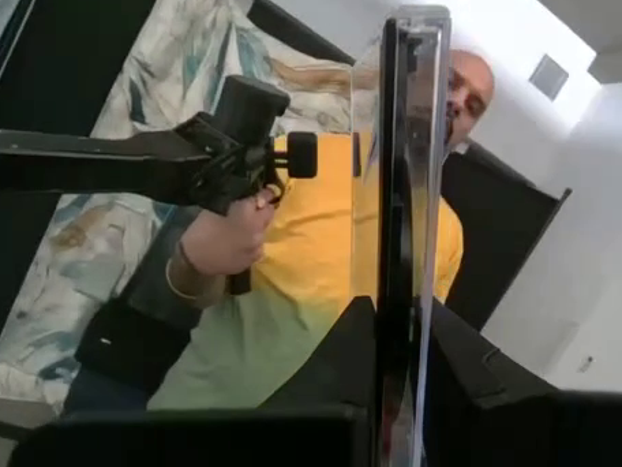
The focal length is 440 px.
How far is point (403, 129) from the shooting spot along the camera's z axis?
7.9 centimetres

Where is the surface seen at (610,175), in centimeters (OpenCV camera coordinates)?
(197.5, -38.2, 273.7)

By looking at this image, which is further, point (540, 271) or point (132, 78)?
point (540, 271)

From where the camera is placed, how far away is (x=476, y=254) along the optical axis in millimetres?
1551

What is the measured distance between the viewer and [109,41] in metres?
1.71

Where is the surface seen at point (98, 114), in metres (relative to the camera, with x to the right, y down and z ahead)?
(-0.800, -0.452, 1.741)

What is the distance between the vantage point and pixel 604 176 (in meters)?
2.77

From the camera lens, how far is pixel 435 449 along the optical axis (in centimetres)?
7.1

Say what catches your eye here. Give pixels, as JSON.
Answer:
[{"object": "yellow shirt", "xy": [299, 264]}, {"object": "thin dark-and-clear jewel case", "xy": [400, 153]}]

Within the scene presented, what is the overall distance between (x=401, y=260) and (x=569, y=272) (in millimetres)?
3174

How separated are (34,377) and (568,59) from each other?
3.47 metres

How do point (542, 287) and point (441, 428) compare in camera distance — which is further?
point (542, 287)

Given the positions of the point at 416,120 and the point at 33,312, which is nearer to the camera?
the point at 416,120

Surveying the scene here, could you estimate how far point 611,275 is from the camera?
251.2 centimetres

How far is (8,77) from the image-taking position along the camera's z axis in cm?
173.7

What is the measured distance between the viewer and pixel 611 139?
281.7 cm

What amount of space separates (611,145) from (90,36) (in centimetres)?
305.1

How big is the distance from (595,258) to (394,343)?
10.232ft
